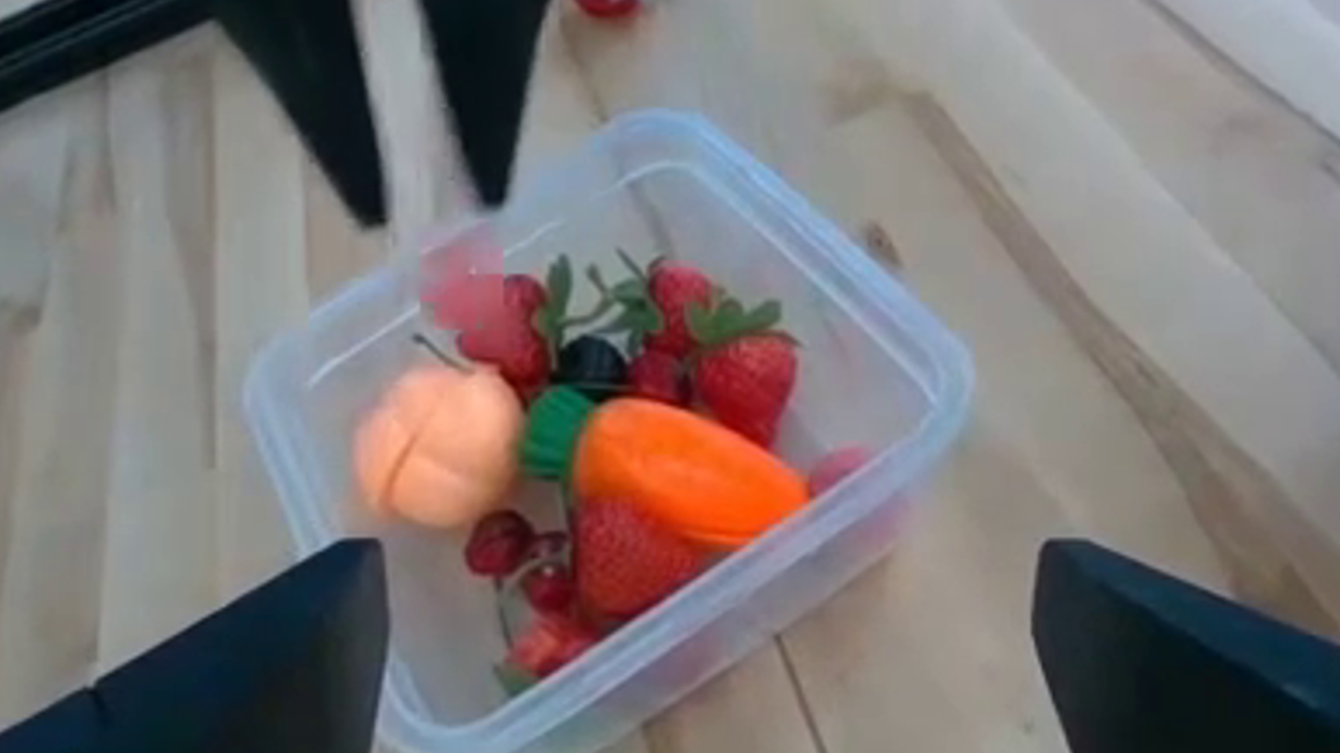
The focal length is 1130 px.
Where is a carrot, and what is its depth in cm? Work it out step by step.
Pixel: (637, 452)
Edge pixels: (648, 507), (685, 410)
Size in pixels = √((685 − 648)² + (507 − 410)²) = 104 px
True size ≈ 3.0 cm
Distance = focal length × true size / size in pixels = 1130 × 3.0 / 104 = 32.6 cm
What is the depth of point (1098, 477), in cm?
31.8
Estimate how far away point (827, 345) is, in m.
0.340
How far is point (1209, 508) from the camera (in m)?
0.303
